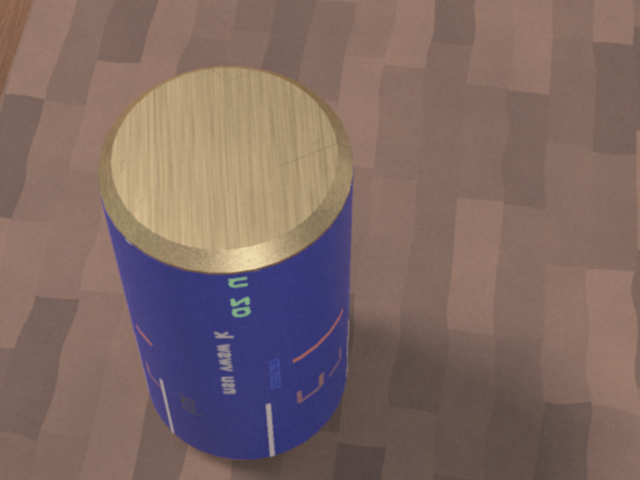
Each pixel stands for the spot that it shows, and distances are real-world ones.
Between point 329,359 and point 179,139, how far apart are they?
0.290ft

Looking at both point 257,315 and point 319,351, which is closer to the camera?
point 257,315

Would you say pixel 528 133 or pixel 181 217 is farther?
pixel 528 133

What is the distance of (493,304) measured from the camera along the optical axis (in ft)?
1.49

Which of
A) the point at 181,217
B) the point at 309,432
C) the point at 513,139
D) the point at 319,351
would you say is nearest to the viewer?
the point at 181,217

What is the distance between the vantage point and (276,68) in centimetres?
51.2

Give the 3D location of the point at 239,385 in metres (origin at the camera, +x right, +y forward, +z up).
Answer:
(-0.023, 0.374, -0.041)

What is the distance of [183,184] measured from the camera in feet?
1.09

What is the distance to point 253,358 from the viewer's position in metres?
0.36

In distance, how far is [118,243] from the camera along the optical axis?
13.32 inches

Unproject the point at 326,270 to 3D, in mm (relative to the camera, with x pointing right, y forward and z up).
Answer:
(2, 346, -8)

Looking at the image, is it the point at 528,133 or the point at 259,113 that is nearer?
the point at 259,113

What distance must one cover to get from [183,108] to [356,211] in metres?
0.14

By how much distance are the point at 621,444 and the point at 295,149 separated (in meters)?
0.16

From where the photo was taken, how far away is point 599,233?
47.0cm

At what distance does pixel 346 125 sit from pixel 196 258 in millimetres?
185

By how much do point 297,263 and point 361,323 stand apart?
12.4cm

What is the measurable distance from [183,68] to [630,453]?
0.22 meters

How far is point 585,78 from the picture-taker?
1.669 feet

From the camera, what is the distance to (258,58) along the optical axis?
1.689 feet

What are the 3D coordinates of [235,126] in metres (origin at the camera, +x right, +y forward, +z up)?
(-0.022, 0.342, 0.029)

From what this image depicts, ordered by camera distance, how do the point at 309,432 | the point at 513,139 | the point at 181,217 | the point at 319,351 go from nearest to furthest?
the point at 181,217
the point at 319,351
the point at 309,432
the point at 513,139

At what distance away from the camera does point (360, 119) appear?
0.50 metres
